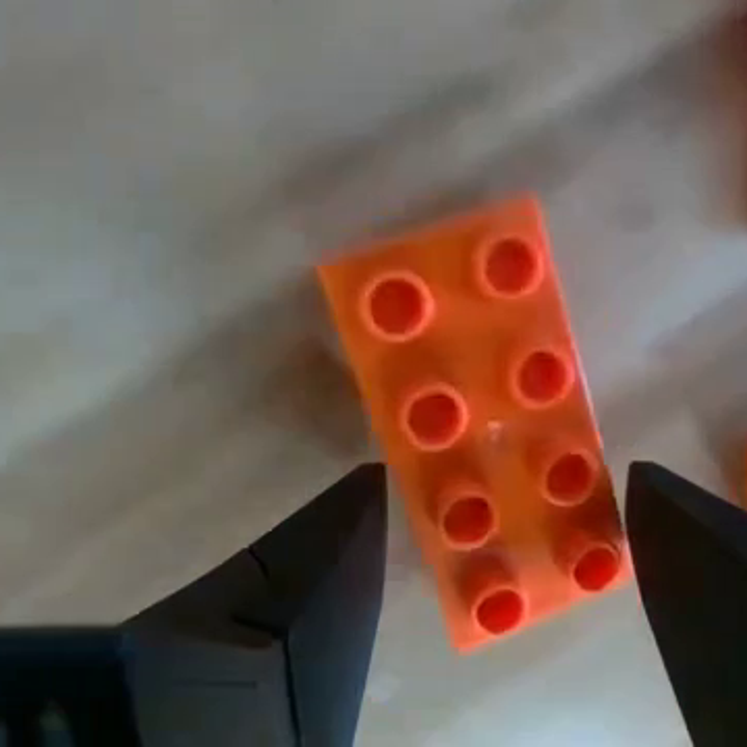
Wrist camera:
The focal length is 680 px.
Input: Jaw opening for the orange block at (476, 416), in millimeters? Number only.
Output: 31
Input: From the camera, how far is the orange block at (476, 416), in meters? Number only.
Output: 0.096
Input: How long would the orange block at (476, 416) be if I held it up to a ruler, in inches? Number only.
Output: 2.4
